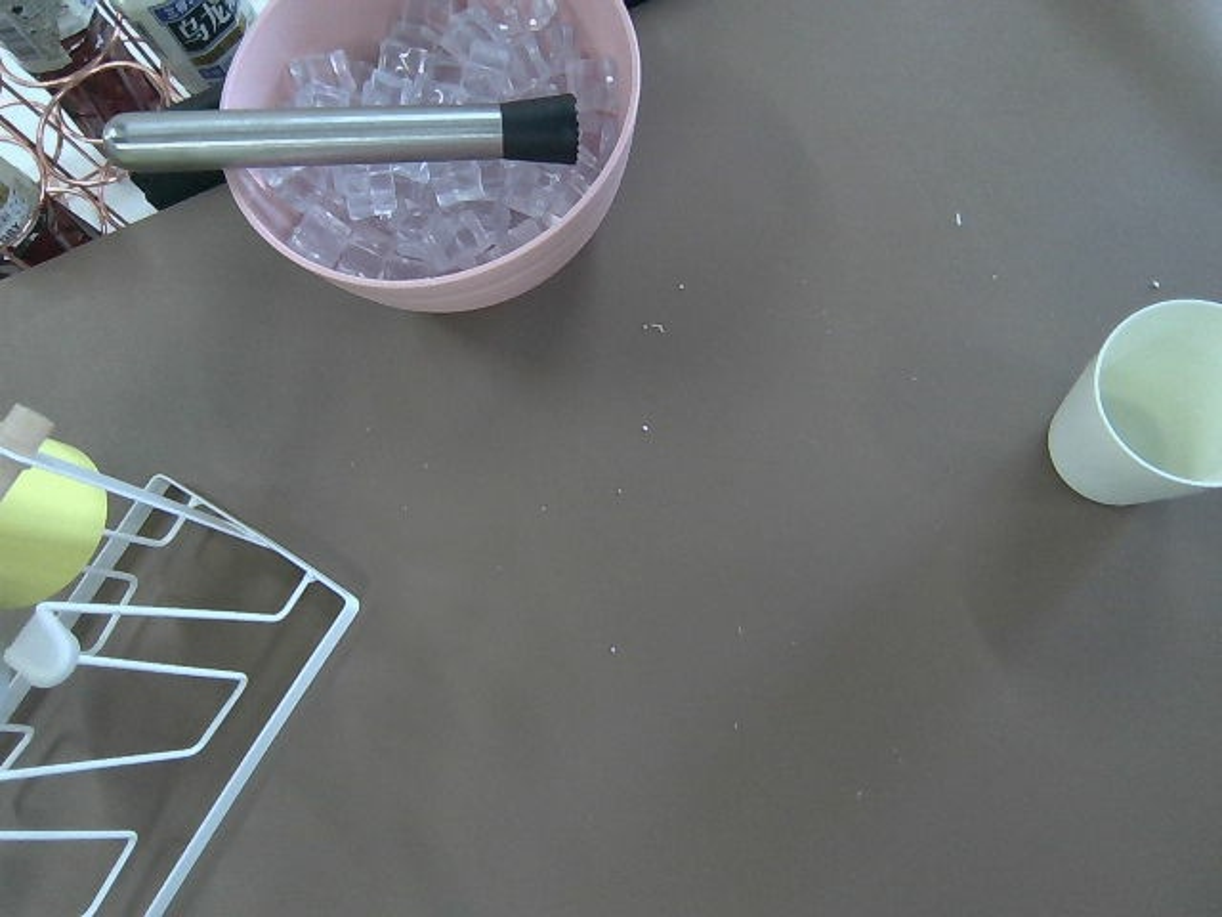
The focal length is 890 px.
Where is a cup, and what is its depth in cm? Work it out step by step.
Pixel: (1100, 449)
Edges: (1135, 314), (1135, 503)
Size in pixels = 503 - 314 = 189 px
True size ≈ 8.2 cm
Distance from the camera = focal length × true size / size in pixels = 890 × 8.2 / 189 = 38.6 cm
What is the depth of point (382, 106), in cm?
40.6
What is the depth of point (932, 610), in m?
0.410
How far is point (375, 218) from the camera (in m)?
0.429
